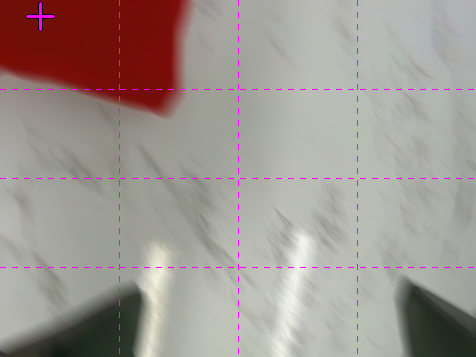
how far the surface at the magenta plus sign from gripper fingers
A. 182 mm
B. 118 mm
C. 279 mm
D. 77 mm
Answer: A
